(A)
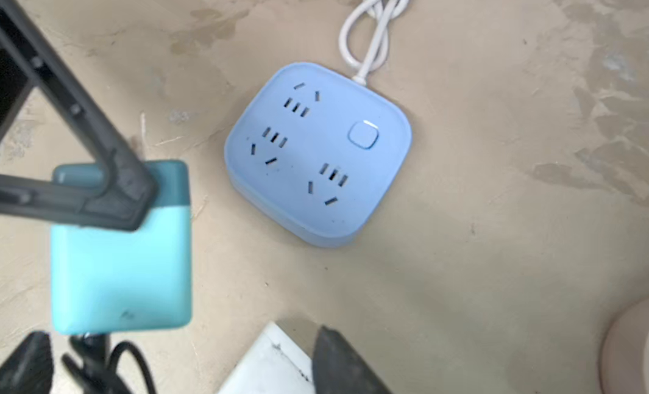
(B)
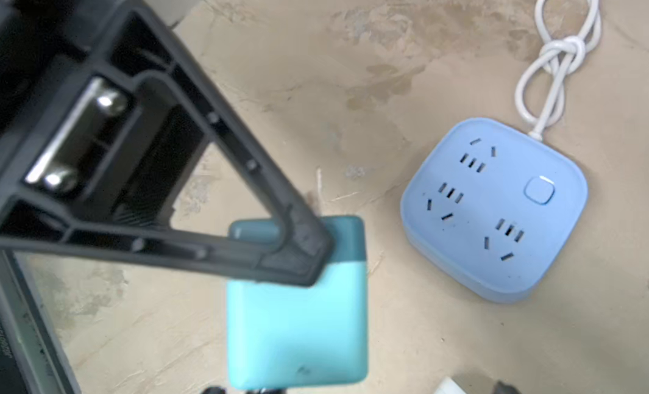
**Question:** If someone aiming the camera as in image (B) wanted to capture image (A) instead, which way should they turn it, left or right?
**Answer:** Right.

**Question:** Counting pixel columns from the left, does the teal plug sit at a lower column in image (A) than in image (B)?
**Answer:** Yes.

